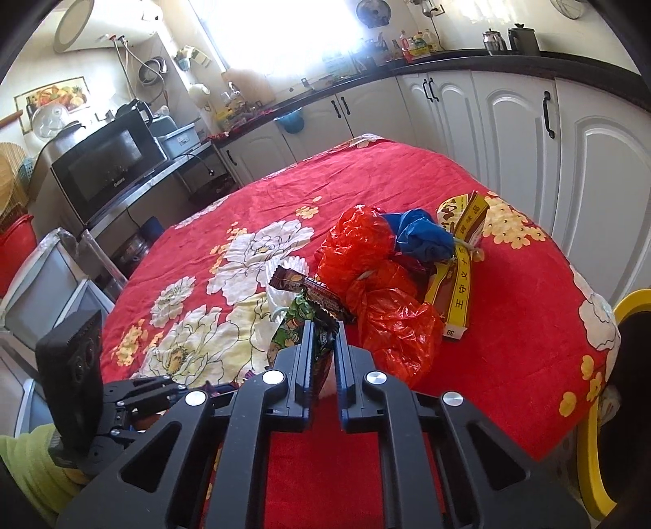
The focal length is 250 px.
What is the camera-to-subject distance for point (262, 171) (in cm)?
157.1

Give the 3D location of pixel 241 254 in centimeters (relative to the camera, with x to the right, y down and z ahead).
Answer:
(-12.7, -2.1, 37.0)

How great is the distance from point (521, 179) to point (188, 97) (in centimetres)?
209.1

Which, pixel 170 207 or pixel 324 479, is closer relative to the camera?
pixel 324 479

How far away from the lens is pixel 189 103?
1380 mm

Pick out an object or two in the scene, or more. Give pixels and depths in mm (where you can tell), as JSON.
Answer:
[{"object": "yellow carton", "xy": [458, 281], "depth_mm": 170}, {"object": "microwave", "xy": [108, 163]}]

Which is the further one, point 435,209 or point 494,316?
point 435,209

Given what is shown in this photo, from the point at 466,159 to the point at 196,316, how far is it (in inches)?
47.45

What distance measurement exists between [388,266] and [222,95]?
6.282ft

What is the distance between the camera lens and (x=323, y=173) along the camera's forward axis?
49.9 cm

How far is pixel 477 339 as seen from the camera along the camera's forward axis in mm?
152

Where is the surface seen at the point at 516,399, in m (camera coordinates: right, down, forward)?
(0.124, 0.085, 0.107)

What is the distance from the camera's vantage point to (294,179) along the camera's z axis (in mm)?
540

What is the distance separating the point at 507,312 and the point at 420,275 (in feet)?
0.26

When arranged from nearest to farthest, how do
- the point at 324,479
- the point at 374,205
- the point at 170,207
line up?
the point at 324,479 < the point at 374,205 < the point at 170,207

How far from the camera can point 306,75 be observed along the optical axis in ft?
5.21

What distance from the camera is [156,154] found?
68.8cm

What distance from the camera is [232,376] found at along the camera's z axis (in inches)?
8.30
